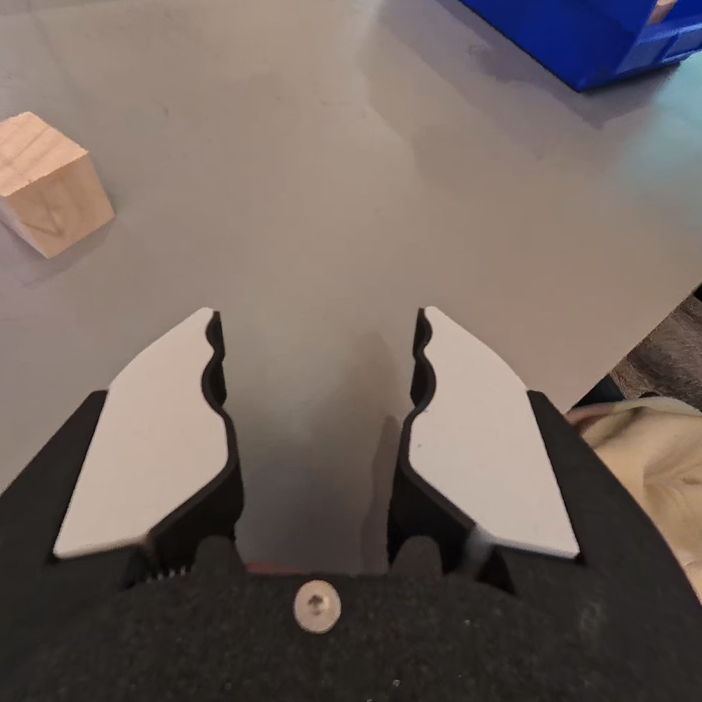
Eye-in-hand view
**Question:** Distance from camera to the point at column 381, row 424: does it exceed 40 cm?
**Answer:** no

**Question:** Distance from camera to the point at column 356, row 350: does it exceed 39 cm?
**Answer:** no

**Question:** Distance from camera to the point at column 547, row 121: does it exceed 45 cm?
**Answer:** no

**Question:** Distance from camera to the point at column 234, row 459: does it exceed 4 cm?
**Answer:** yes

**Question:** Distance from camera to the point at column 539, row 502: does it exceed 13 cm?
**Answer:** no

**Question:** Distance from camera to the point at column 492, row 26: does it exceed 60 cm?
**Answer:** no

